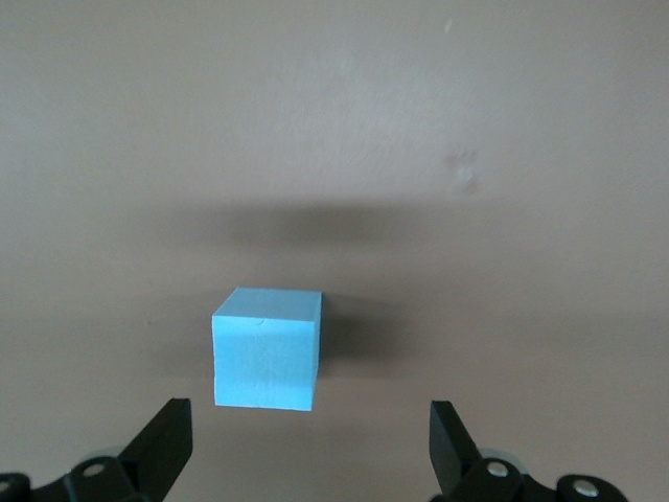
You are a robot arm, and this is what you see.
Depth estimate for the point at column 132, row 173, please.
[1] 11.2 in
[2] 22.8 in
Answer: 1
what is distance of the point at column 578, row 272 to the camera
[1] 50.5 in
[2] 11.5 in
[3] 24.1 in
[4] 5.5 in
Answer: 2
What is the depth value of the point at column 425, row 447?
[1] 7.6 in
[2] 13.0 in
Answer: 2
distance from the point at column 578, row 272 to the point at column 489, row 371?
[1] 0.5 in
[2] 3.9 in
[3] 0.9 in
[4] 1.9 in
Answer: 2
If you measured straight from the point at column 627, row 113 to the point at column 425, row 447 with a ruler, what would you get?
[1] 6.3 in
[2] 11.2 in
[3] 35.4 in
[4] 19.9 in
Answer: 2
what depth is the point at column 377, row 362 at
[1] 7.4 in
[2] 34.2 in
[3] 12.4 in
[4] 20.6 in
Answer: 3
